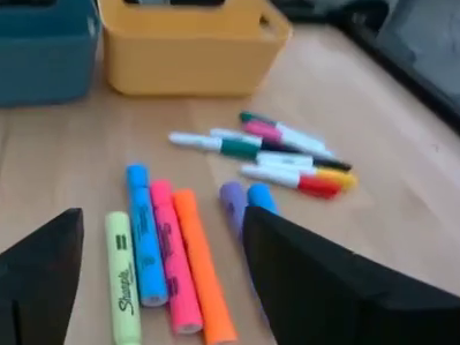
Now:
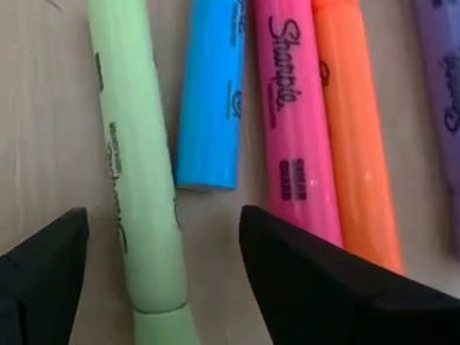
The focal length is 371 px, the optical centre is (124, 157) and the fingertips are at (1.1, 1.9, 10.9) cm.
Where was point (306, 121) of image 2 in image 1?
[177, 264]
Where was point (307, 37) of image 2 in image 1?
[175, 230]
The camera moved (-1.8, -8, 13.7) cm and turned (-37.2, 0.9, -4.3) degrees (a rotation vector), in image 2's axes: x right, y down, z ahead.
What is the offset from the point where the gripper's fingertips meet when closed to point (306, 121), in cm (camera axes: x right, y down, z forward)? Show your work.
Match in image 1: (177, 264)
Lens distortion: small
Without the rotation = (177, 264) rotated by (37.2, -0.9, 4.3) degrees = (173, 18)
Shift in x = 173 − 306 = -133 px
Pixels from centre = 173 − 124 = 49 px
Depth = (focal length × move right − pixels from centre × move ahead) ÷ shift = (371 × (-1.8) − 49 × 13.7) ÷ (-133) = (-667.8 − 671.3) ÷ (-133) = -1339.1 ÷ (-133) = 10.1 cm
Right of the camera = (x − centre x) × depth ÷ focal length = (306 − 124) × 10.1 ÷ 371 = 5.0 cm
Down from the camera = (y − centre y) × depth ÷ focal length = (121 − 157) × 10.1 ÷ 371 = -1.0 cm
Offset = (right, down, depth) − fingertips = (5.0, -1.0, 10.1) − (1.1, 1.9, 10.9) = (3.9, -2.9, -0.8) cm
If I closed now, would that point be between the fingertips? no
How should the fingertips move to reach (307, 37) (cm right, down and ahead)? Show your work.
Match in image 1: (175, 230)
Lens distortion: small
Without the rotation = (175, 230) rotated by (37.2, -0.9, 4.3) degrees = (177, -20)
Shift in x = 177 − 307 = -130 px
Pixels from centre = 177 − 124 = 53 px
Depth = (focal length × move right − pixels from centre × move ahead) ÷ shift = (371 × (-1.8) − 53 × 13.7) ÷ (-130) = (-667.8 − 726.1) ÷ (-130) = -1393.9 ÷ (-130) = 10.7 cm
Right of the camera = (x − centre x) × depth ÷ focal length = (307 − 124) × 10.7 ÷ 371 = 5.3 cm
Down from the camera = (y − centre y) × depth ÷ focal length = (37 − 157) × 10.7 ÷ 371 = -3.5 cm
Offset = (right, down, depth) − fingertips = (5.3, -3.5, 10.7) − (1.1, 1.9, 10.9) = (4.2, -5.4, -0.2) cm
If I closed now, would that point be between the fingertips? no
